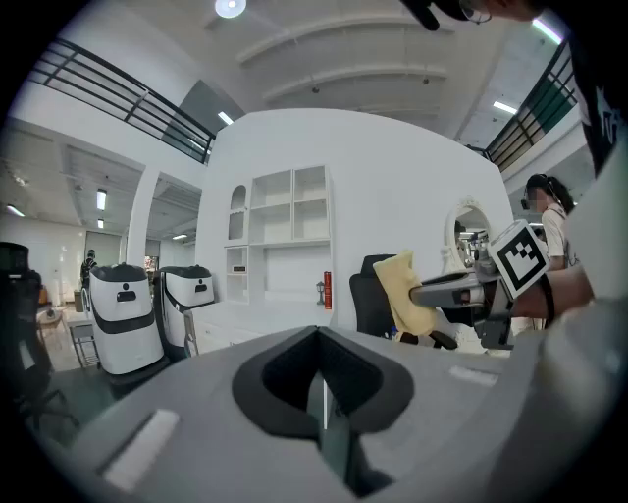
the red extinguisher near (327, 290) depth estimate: 1.044 m
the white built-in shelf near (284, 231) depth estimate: 1.373 m
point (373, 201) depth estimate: 1.174 m
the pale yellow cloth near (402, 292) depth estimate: 0.209 m
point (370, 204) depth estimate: 1.179 m
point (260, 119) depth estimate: 1.683 m
